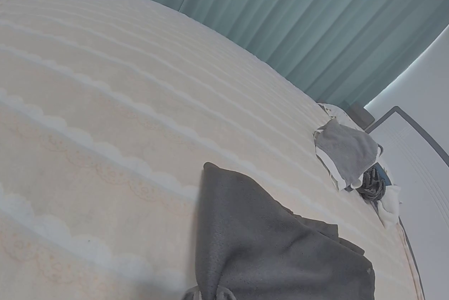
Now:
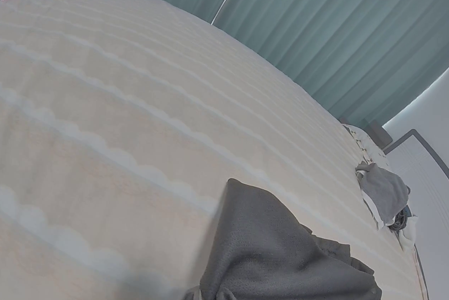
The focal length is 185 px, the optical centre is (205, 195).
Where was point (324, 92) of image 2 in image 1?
[299, 73]
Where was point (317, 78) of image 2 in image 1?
[290, 59]
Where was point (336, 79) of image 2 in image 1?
[310, 59]
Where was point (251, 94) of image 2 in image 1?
[160, 43]
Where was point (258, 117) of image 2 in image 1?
[148, 54]
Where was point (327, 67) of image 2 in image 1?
[299, 47]
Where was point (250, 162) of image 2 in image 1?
[92, 75]
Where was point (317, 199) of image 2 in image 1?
[197, 118]
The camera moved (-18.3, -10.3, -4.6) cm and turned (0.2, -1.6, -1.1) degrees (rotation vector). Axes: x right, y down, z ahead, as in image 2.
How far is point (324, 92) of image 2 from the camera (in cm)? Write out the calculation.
Same point in image 1: (299, 73)
Lens distortion: too large to triangulate
Estimated depth ≈ 126.0 cm
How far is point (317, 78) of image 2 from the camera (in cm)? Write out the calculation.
Same point in image 1: (290, 59)
Lens distortion: too large to triangulate
Estimated depth ≈ 119.4 cm
